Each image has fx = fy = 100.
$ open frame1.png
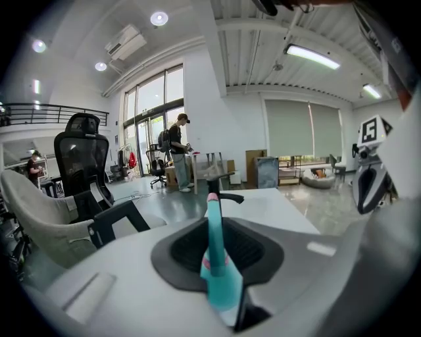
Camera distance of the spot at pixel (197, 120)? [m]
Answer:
about 2.81 metres
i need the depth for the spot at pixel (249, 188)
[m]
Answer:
about 2.35 metres
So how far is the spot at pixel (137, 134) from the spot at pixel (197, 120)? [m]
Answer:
about 2.95 metres
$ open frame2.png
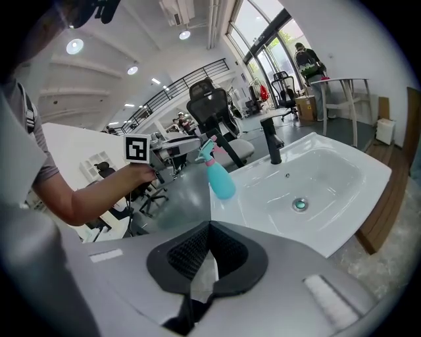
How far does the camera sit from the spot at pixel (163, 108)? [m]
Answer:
about 4.70 metres
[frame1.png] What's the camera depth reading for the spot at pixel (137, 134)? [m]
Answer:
about 3.62 metres
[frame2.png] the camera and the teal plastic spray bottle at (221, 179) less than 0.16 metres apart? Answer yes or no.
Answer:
no
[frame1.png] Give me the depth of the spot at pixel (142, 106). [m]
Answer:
about 3.37 metres
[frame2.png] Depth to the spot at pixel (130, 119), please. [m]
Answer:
about 5.07 metres
